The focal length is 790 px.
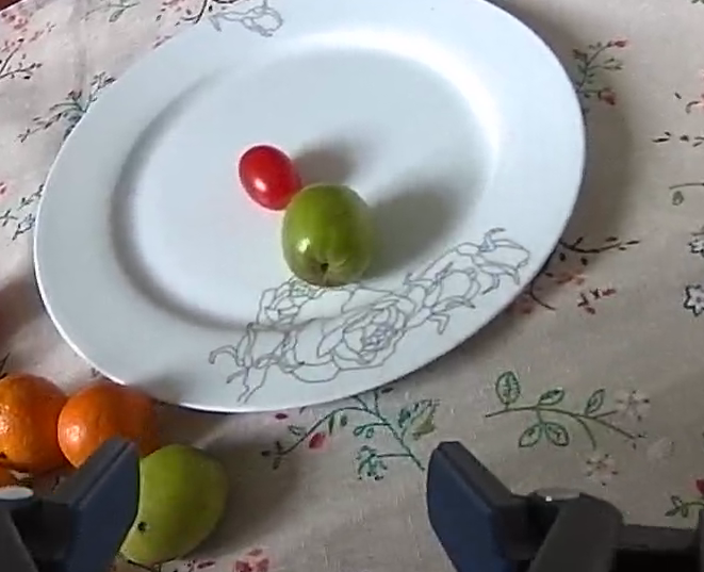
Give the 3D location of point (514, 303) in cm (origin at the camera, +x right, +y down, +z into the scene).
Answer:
(4.8, 0.5, 23.3)

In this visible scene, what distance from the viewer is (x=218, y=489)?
0.210 meters

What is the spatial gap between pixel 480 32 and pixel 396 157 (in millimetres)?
66

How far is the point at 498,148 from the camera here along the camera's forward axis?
10.61 inches

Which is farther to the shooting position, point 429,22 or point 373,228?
point 429,22

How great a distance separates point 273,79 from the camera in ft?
1.052

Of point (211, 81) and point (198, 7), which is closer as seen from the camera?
point (211, 81)

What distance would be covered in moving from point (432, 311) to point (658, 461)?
0.257 ft

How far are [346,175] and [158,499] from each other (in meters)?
0.134

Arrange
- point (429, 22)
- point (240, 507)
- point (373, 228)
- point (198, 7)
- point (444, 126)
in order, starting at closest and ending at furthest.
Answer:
point (240, 507) < point (373, 228) < point (444, 126) < point (429, 22) < point (198, 7)

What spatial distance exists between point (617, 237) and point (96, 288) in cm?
17.7

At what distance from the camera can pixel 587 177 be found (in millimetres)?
261

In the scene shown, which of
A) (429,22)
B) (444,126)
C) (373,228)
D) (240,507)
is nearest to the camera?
(240,507)

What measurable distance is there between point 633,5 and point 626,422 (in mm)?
184

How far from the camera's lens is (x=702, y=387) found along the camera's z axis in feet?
0.682

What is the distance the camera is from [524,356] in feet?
0.744

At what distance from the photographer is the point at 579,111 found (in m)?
0.258

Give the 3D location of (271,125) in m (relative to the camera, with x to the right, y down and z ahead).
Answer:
(-0.031, -0.063, 0.306)

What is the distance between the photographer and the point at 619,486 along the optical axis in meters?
0.198

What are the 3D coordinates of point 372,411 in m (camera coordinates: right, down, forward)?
(0.006, 0.036, 0.227)

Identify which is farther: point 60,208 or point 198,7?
point 198,7

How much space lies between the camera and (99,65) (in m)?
0.368
